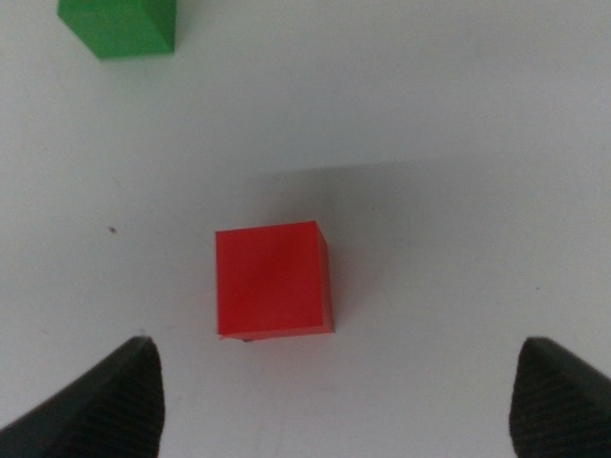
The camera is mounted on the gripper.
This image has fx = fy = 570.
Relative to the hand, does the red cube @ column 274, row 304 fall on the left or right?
left
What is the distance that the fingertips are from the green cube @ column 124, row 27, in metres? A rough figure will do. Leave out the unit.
0.29
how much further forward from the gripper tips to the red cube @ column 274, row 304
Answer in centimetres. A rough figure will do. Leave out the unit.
13
